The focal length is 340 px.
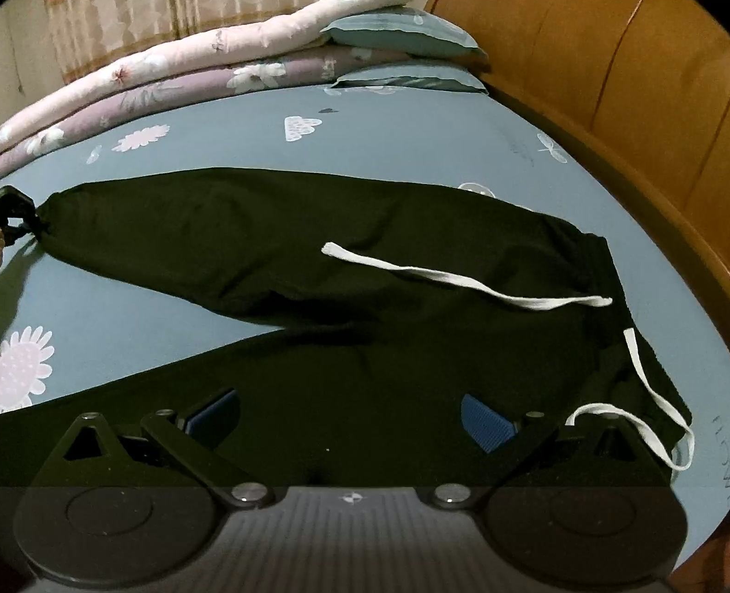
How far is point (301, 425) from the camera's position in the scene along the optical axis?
0.215 m

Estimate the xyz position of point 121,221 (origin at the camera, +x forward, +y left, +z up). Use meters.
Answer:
(0.369, 0.323, 0.105)

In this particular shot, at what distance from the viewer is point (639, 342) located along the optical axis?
0.762 feet

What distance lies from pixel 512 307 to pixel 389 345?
10.7cm

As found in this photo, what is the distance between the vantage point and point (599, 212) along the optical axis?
421mm

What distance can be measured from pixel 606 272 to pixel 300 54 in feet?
2.961

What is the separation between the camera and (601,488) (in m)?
0.047

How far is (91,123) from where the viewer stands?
68.9cm

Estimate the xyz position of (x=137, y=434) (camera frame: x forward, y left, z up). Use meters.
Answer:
(0.075, 0.063, -0.038)

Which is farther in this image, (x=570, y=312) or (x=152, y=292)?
(x=152, y=292)

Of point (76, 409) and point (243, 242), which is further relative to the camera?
point (243, 242)

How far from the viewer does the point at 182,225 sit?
0.355 m

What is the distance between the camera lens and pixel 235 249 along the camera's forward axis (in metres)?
0.325

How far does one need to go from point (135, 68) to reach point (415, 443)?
3.659 feet

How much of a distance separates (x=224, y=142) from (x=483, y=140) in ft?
1.506

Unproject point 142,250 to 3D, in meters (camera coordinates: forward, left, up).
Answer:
(0.327, 0.249, 0.055)

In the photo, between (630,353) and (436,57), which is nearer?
(630,353)

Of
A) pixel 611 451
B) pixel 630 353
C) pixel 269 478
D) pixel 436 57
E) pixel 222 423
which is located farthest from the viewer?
pixel 436 57

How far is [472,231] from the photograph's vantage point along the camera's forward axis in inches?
13.57

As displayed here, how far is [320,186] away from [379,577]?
1.347 ft

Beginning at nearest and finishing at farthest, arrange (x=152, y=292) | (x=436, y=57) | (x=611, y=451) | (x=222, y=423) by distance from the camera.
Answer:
(x=611, y=451) → (x=222, y=423) → (x=152, y=292) → (x=436, y=57)

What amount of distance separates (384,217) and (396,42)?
71.2 cm

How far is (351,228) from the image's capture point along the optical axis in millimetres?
348
